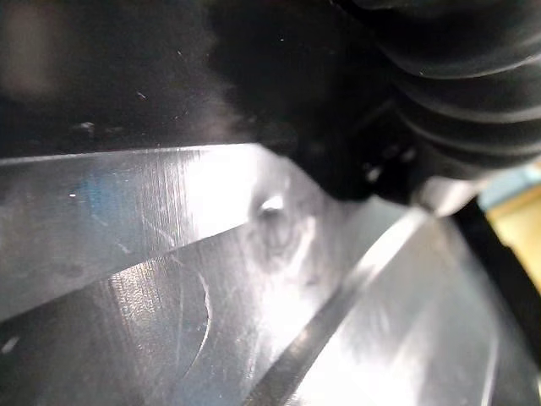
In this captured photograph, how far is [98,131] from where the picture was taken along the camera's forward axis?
5.0cm

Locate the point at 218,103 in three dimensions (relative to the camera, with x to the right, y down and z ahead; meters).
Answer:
(-0.015, -0.026, 0.062)

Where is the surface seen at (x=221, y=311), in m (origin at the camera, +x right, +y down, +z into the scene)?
(-0.015, 0.026, 0.066)

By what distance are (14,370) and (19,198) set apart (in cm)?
2.7

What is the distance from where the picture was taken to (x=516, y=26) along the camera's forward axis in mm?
40

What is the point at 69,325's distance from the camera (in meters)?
0.044

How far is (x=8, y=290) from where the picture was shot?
0.039 meters

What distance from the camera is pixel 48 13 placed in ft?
0.124

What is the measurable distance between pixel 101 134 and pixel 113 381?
0.046 metres

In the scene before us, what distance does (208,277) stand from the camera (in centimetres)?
6.6

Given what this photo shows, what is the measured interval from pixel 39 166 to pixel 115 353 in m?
0.036

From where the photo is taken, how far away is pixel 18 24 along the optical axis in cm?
3.6

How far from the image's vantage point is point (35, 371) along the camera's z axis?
0.039 m

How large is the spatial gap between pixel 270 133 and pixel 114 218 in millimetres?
48

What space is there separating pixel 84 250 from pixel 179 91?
0.037 metres

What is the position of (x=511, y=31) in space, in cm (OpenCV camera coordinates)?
(3.5, -2.7, 3.8)

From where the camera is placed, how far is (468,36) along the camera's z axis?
0.136 ft

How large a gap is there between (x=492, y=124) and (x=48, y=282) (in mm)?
87
